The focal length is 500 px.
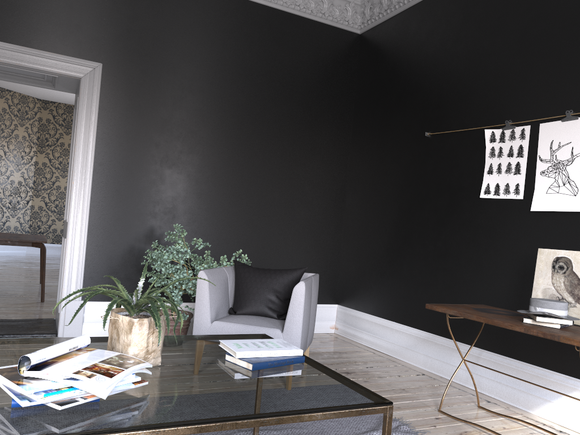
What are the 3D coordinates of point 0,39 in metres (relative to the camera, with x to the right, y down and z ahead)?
(-2.47, -1.61, 4.28)

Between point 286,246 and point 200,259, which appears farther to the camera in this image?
point 286,246

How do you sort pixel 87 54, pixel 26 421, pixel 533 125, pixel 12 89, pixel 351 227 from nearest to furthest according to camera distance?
pixel 26 421, pixel 533 125, pixel 87 54, pixel 351 227, pixel 12 89

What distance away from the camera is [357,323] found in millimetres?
5489

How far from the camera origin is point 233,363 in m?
2.05

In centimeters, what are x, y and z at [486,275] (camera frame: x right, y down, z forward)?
(157, 38, 401)

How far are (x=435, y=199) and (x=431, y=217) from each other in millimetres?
163

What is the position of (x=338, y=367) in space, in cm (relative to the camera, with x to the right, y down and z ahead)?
(42, 120, 430)

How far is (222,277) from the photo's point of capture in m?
3.82

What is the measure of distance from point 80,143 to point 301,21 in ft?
8.95

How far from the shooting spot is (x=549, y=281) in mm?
3189

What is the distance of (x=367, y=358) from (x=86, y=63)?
12.3ft

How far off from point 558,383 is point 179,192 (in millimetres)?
3615

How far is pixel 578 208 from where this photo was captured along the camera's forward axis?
335 cm

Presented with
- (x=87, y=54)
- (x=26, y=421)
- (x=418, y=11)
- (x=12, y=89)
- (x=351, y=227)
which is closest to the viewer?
(x=26, y=421)

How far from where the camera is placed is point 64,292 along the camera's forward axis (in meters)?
4.56

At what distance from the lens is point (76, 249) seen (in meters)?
4.59

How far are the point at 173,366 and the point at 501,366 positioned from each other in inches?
111

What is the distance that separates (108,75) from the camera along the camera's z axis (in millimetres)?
4681

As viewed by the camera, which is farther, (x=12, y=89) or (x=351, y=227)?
(x=12, y=89)

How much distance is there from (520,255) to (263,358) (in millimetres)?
2504

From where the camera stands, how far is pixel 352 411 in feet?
5.45

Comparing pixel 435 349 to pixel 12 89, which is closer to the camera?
pixel 435 349
